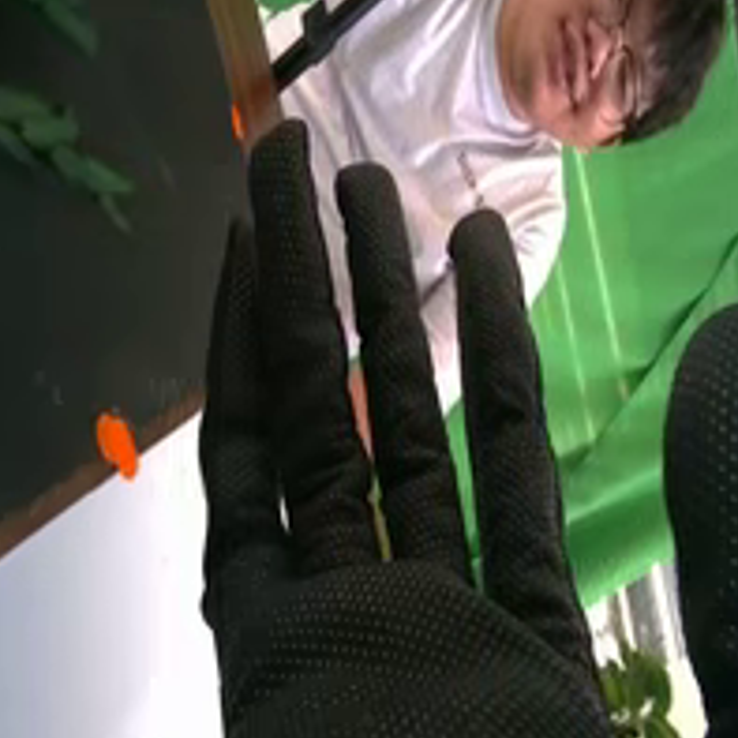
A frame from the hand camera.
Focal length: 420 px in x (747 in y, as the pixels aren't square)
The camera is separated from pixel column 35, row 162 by 20.0 centimetres.
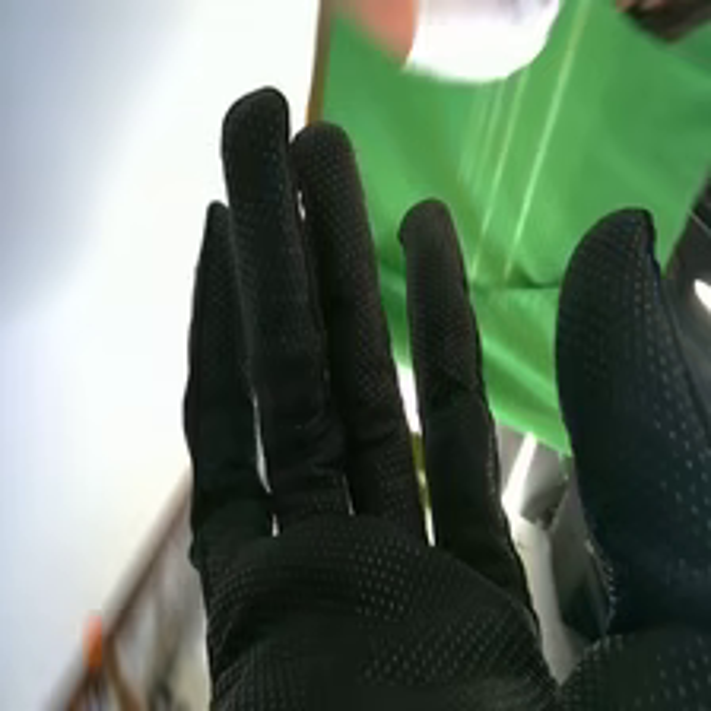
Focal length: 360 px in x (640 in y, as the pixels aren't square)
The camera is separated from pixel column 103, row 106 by 16.1 centimetres.
